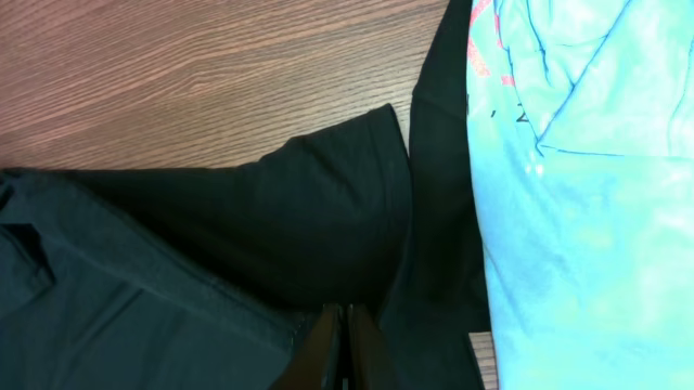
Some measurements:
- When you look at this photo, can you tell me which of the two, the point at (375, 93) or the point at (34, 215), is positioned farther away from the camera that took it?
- the point at (34, 215)
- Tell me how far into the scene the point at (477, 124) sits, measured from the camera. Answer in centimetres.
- 24.9 cm
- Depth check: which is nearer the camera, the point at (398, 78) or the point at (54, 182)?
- the point at (398, 78)
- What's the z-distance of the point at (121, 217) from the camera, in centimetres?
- 31.8 cm
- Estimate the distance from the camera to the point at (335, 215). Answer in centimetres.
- 28.0 cm
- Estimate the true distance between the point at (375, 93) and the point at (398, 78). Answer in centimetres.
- 2.1 cm
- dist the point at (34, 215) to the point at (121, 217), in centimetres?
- 9.9 cm
